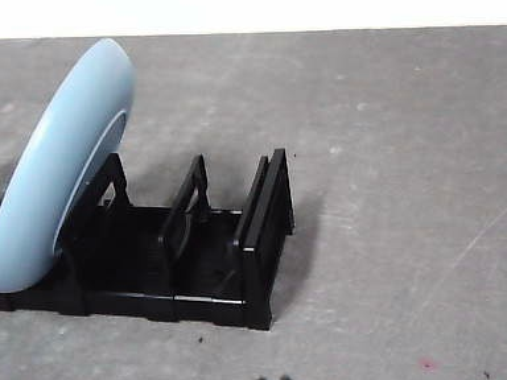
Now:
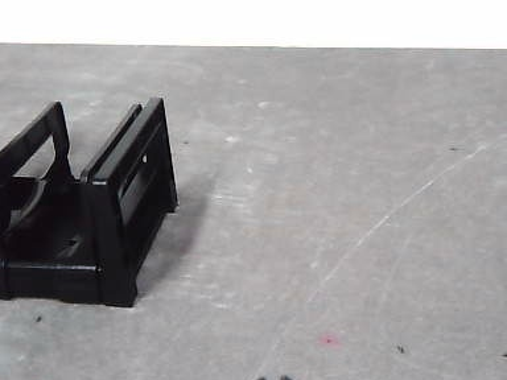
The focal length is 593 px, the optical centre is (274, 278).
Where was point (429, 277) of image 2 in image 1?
out of view
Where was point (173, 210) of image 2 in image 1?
[291, 232]
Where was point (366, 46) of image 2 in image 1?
[460, 23]
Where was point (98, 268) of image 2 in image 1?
[244, 302]
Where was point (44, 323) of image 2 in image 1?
[205, 344]
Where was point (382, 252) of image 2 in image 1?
[472, 277]
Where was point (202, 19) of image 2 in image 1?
[299, 5]
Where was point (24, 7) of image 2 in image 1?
[135, 3]
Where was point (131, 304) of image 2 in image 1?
[268, 327]
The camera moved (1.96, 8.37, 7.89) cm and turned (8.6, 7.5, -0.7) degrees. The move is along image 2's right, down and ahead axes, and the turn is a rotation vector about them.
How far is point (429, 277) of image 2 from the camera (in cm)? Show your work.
Same point in image 1: out of view, so can't triangulate
Depth: about 34.8 cm
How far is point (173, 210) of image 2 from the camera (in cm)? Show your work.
Same point in image 1: (291, 232)
Lens distortion: small
With the camera's turn undone = (291, 232) rotated by (-8.6, -7.5, 0.7) degrees = (213, 321)
Disparity in y = 321 - 210 = 111 px
Pixels from centre = 321 - 278 = 43 px
Depth = (focal length * move down - pixels from centre * move ahead) / disparity = (593 * 8.37 - 43 * 7.89) / 111 = (4963.41 - 339.27) / 111 = 4624.14 / 111 = 41.7 cm
